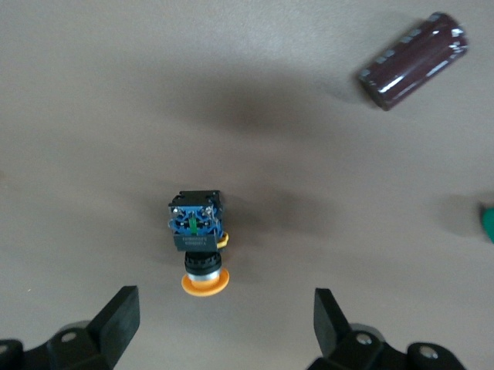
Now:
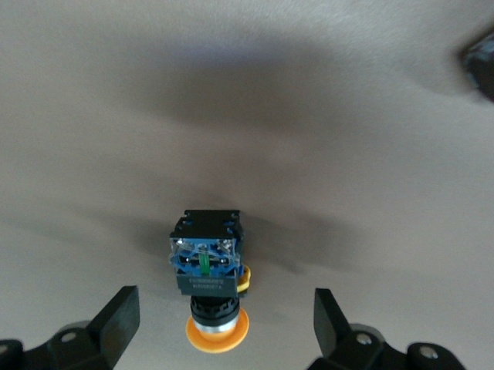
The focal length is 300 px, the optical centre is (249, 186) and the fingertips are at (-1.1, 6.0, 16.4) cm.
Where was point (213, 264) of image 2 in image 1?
[199, 226]
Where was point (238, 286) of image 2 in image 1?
[218, 243]
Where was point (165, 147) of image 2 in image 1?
[165, 140]
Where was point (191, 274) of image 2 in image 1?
[184, 234]
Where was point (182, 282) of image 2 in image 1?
[177, 240]
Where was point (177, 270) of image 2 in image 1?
[174, 232]
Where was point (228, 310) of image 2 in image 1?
[212, 263]
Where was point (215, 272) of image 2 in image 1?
[201, 232]
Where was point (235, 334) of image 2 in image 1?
[218, 282]
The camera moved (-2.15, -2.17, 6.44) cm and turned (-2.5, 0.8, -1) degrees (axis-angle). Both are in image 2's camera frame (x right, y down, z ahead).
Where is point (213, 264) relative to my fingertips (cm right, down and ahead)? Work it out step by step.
Same point in image 1: (199, 226)
Lens distortion: small
With the camera's turn undone = (199, 226) rotated by (2.5, -0.8, 1) degrees = (194, 212)
Shift in y = 212 - 264 = -52 px
Pixels from centre = 212 - 186 = 26 px
Depth = (focal length · move down - pixels from centre · move ahead) / shift = (300 · (-2.17) - 26 · 6.44) / (-52) = (-651 - 167.44) / (-52) = -818.44 / (-52) = 15.7 cm
Right of the camera = (x - centre x) · depth / focal length = (213 - 249) · 15.7 / 300 = -1.9 cm
Down from the camera = (y - centre y) · depth / focal length = (264 - 186) · 15.7 / 300 = 4.1 cm
From the fingertips = (right, down, depth) - fingertips = (-1.9, 4.1, 15.7) - (-1.1, 6.0, 16.4) = (-0.8, -1.9, -0.7) cm
Between the fingers? no
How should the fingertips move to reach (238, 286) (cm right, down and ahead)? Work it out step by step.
Same point in image 1: (218, 243)
Lens distortion: small
With the camera's turn undone = (218, 243) rotated by (2.5, -0.8, 1) degrees = (213, 229)
Shift in y = 229 - 286 = -57 px
Pixels from centre = 229 - 186 = 43 px
Depth = (focal length · move down - pixels from centre · move ahead) / shift = (300 · (-2.17) - 43 · 6.44) / (-57) = (-651 - 276.92) / (-57) = -927.92 / (-57) = 16.3 cm
Right of the camera = (x - centre x) · depth / focal length = (238 - 249) · 16.3 / 300 = -0.6 cm
Down from the camera = (y - centre y) · depth / focal length = (286 - 186) · 16.3 / 300 = 5.4 cm
From the fingertips = (right, down, depth) - fingertips = (-0.6, 5.4, 16.3) - (-1.1, 6.0, 16.4) = (0.5, -0.6, -0.1) cm
Between the fingers? yes
